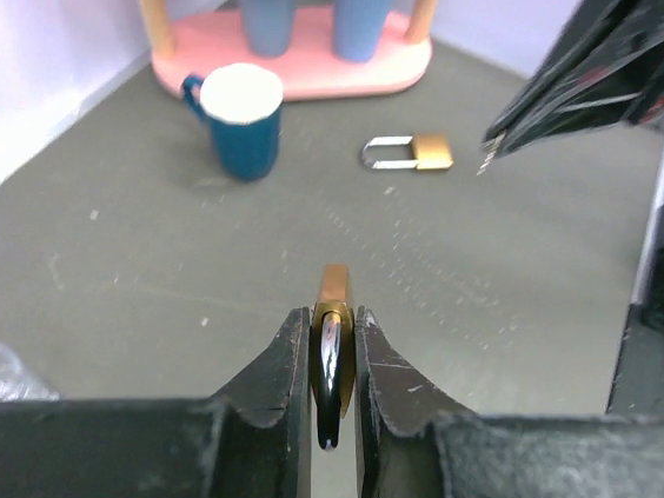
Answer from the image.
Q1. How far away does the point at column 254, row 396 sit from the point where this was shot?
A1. ~7.9 centimeters

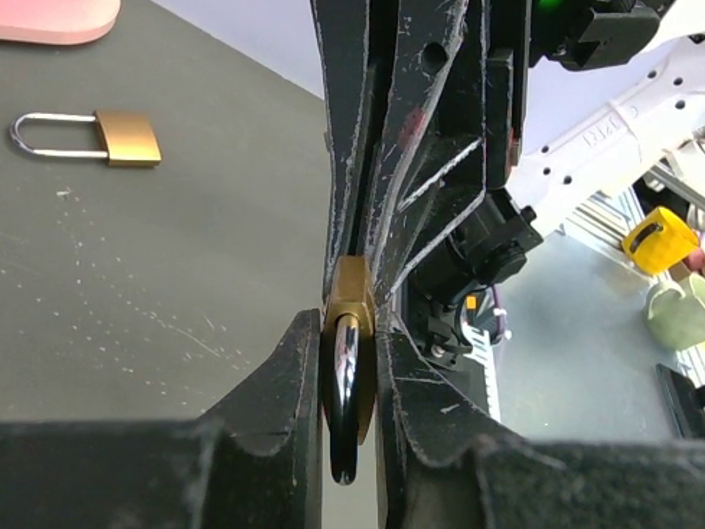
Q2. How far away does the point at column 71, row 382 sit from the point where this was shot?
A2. ~36.1 centimeters

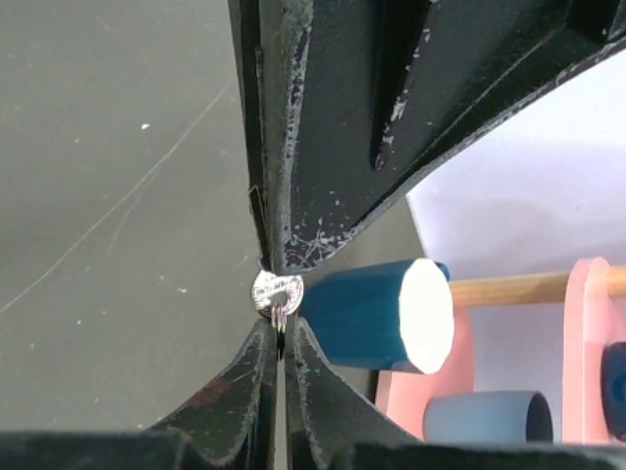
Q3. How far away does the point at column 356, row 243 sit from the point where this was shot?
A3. ~53.8 centimeters

